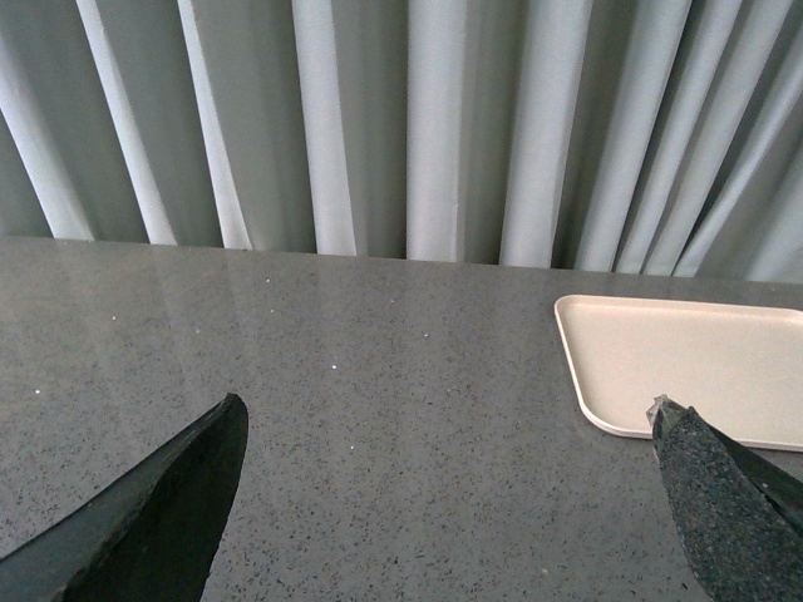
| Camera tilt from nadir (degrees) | 60 deg |
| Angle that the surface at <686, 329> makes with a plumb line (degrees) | 89 deg |
